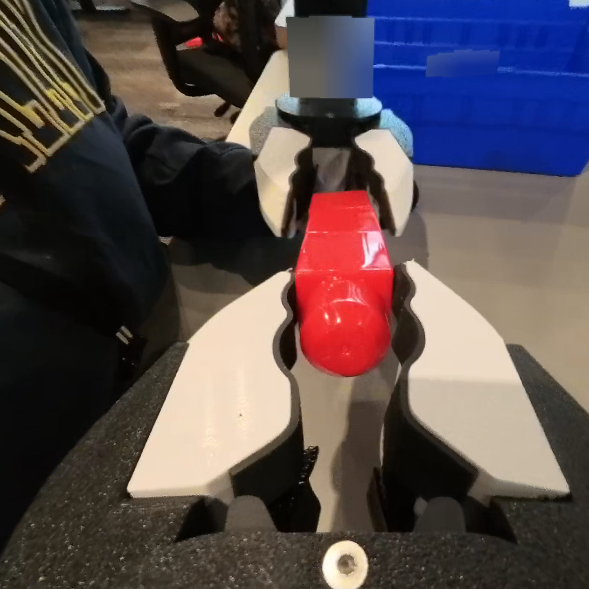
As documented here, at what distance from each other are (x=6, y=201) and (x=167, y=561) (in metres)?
0.201

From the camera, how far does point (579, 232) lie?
0.318m

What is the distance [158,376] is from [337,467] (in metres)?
0.180

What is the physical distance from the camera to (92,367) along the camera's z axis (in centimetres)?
23.2

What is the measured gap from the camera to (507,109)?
0.329 meters

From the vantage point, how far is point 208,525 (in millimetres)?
65

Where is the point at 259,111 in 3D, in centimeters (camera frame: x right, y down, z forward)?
(-3.9, -24.0, 52.0)

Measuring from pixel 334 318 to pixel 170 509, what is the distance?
58 millimetres

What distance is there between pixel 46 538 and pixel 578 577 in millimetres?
75

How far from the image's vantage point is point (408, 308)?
0.329 feet

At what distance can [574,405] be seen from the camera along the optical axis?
67 mm

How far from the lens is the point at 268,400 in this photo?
0.078 meters

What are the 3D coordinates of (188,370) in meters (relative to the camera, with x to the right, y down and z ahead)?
(-0.023, 0.017, 0.088)

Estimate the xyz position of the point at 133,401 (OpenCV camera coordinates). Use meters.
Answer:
(-0.032, 0.022, 0.082)

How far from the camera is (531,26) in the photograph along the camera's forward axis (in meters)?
0.426

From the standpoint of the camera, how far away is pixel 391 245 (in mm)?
340
